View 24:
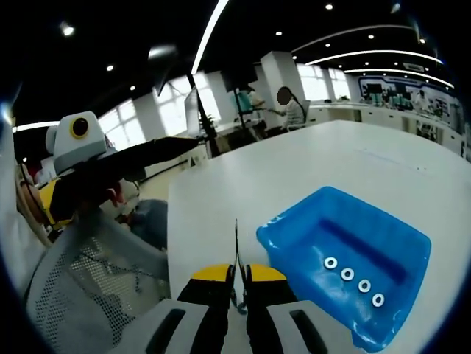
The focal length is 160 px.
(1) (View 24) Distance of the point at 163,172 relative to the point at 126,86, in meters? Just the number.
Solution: 2.63
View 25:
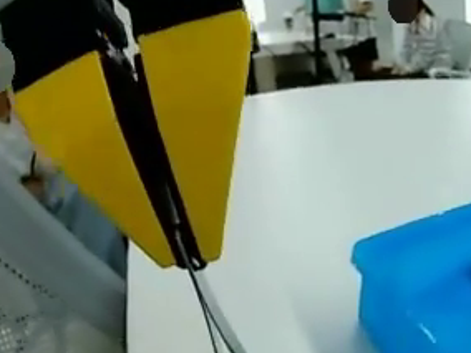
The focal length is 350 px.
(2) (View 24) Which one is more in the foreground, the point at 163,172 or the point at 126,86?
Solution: point at 126,86
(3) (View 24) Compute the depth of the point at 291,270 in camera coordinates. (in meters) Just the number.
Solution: 0.12
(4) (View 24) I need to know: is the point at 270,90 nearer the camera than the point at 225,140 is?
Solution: no
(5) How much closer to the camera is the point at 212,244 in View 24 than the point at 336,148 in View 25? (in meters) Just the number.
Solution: 0.18
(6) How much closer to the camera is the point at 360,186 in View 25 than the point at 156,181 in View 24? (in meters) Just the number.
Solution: 3.12
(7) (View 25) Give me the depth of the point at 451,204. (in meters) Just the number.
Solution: 0.27
